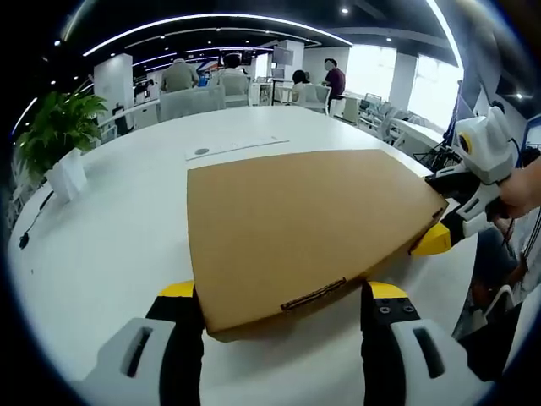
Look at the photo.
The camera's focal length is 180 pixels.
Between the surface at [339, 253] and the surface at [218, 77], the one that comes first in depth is the surface at [339, 253].
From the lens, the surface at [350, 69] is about 4029 mm away.
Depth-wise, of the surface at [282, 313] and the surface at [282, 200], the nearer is the surface at [282, 313].
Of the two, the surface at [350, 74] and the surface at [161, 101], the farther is the surface at [350, 74].
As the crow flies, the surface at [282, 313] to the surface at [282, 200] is 83 mm.
